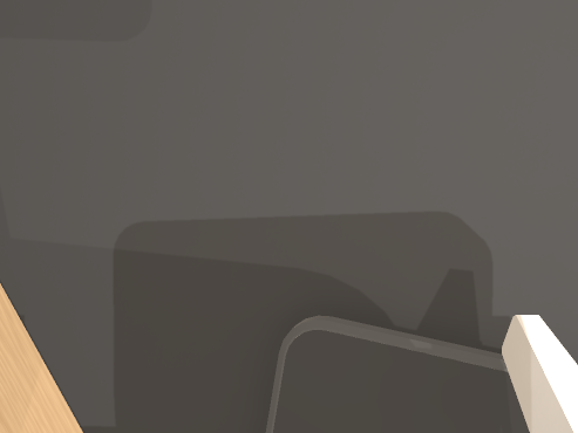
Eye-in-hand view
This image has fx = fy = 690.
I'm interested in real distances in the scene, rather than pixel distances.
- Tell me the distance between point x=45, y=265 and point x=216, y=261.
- 4.9 cm
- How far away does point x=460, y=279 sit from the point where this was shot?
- 16.2 cm
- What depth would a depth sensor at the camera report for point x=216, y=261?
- 17.4 cm
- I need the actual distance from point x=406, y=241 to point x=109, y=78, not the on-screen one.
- 8.6 cm
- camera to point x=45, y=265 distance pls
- 18.4 cm
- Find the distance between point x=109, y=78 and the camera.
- 17.7 cm
